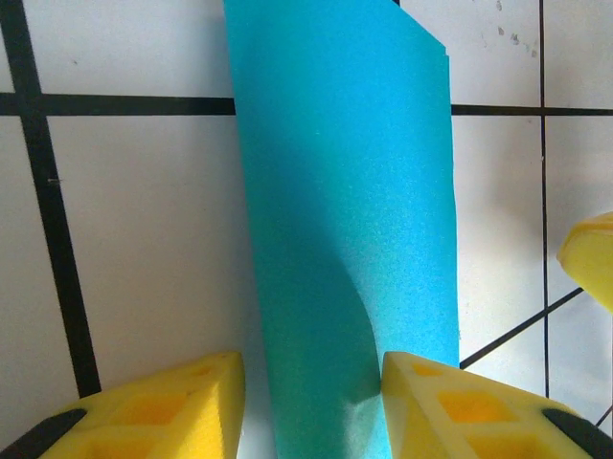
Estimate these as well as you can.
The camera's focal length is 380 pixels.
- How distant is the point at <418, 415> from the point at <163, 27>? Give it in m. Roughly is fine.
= 0.09
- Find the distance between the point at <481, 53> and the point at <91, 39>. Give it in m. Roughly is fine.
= 0.14
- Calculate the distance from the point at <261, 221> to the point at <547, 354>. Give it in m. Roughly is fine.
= 0.19
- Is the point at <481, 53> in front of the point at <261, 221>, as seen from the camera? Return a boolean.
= False
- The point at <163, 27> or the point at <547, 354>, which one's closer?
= point at <163, 27>
